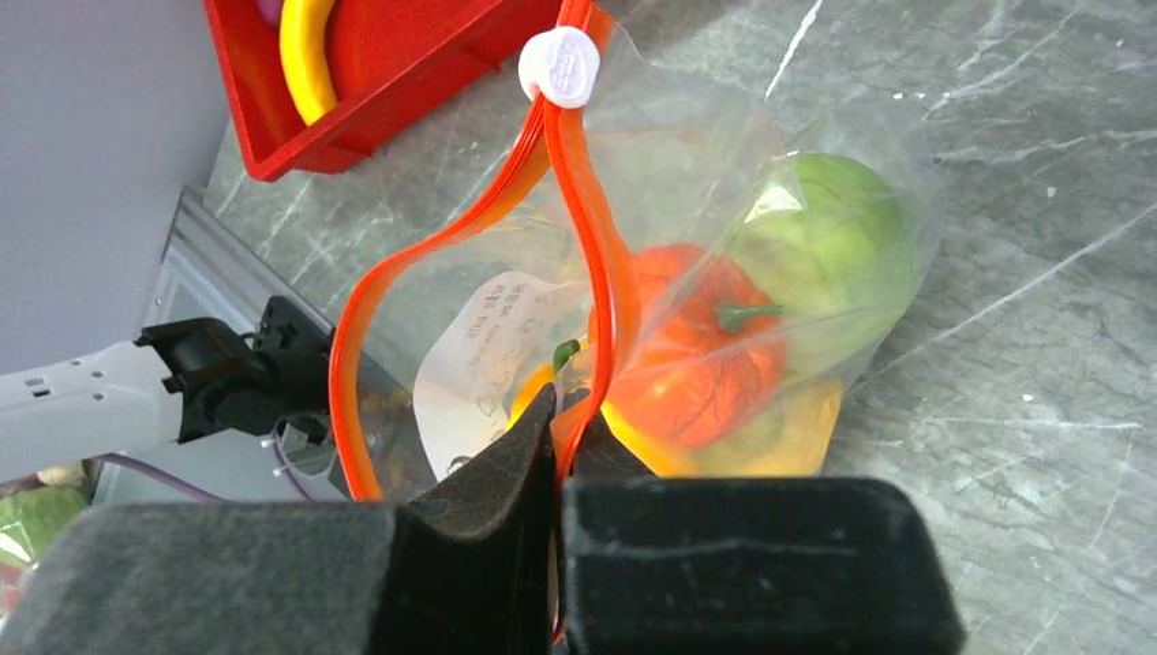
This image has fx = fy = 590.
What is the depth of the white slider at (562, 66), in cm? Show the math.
Physical size ≈ 1.6 cm
Endpoints: (520, 55), (597, 75)
Apparent size = √((597 − 520)² + (75 − 55)²) = 80 px
Distance = focal length × physical size / apparent size = 590 × 1.6 / 80 = 11.8 cm
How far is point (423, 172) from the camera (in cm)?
49.4
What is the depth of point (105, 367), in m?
0.386
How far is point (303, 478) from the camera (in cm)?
56.9
